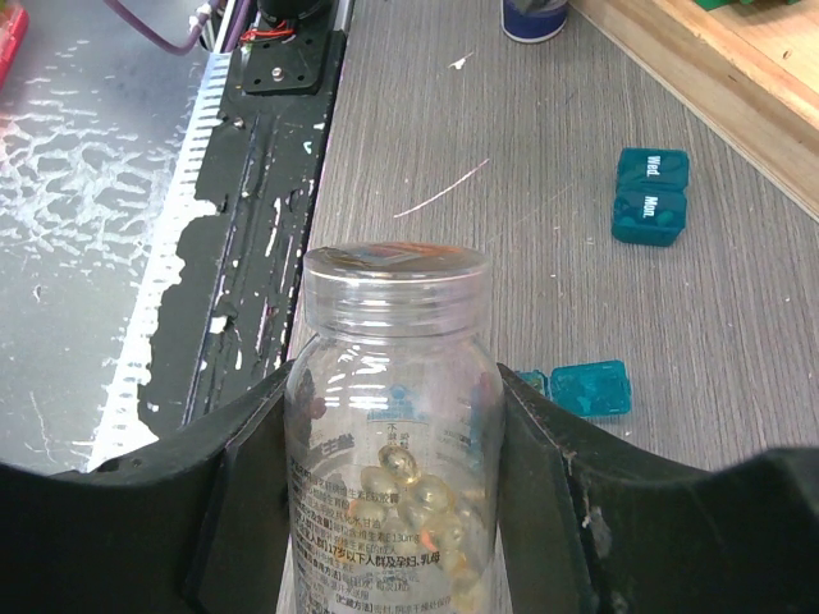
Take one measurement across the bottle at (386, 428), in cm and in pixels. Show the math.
Actual span ≈ 4.6 cm
Edges: (286, 428), (502, 428)
Span in the image = 502 − 286 = 216 px
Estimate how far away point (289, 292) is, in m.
0.356
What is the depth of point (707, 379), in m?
0.281
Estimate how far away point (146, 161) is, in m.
0.428
